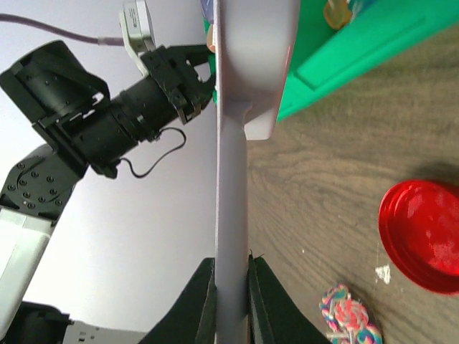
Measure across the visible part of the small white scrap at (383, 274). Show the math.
True span ≈ 1.3 cm
Edge pixels: (381, 267), (386, 284)
Span in the image = √((386 - 381)² + (284 - 267)²) = 18 px
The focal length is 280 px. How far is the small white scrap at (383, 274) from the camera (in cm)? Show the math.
Depth = focal length · true span / span in the image = 280 · 1.3 / 18 = 20.2 cm
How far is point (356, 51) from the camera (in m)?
0.154
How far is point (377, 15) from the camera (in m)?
0.130
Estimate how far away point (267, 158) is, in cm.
39.5
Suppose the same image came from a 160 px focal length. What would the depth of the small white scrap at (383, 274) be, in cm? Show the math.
Depth = focal length · true span / span in the image = 160 · 1.3 / 18 = 11.6 cm
